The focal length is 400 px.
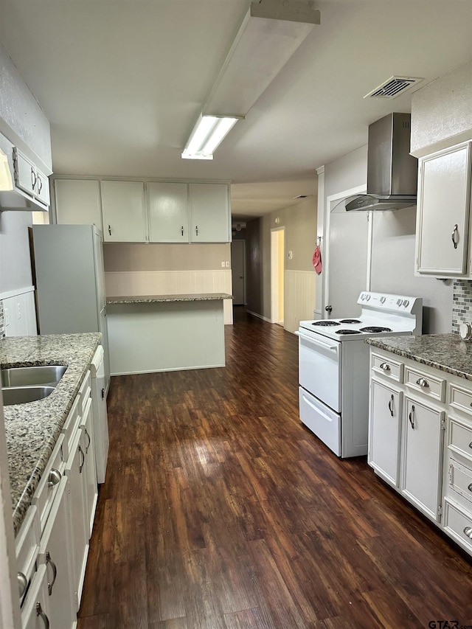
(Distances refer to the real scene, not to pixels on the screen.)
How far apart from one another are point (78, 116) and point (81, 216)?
2.06 m

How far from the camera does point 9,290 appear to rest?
2928mm

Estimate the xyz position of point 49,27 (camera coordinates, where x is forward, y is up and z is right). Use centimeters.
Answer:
(174, 125, -81)

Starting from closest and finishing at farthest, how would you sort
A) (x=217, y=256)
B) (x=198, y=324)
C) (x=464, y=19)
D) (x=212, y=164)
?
(x=464, y=19)
(x=212, y=164)
(x=198, y=324)
(x=217, y=256)

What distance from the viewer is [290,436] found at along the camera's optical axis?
3.11 meters

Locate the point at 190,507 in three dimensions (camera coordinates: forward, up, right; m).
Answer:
(2.22, -1.08, -0.25)

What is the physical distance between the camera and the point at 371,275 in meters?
3.41

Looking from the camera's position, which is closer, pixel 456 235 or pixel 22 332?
pixel 456 235

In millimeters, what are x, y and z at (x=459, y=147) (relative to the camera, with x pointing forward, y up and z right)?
(2166, 905, 1211)

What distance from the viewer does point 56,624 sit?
1133 millimetres

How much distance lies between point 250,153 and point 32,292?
2.35 metres

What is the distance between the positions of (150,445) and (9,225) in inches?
76.6

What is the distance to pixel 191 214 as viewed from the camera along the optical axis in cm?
497

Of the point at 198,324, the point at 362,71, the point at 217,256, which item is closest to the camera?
the point at 362,71

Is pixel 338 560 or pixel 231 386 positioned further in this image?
pixel 231 386

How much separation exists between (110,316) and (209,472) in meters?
2.64

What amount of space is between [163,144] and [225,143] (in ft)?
1.76

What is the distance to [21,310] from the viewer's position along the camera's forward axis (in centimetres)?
315

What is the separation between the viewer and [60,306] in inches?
144

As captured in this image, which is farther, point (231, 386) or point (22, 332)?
point (231, 386)

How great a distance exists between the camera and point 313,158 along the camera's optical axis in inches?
154

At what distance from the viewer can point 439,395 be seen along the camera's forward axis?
1866 millimetres

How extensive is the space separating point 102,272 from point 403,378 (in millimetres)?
3070
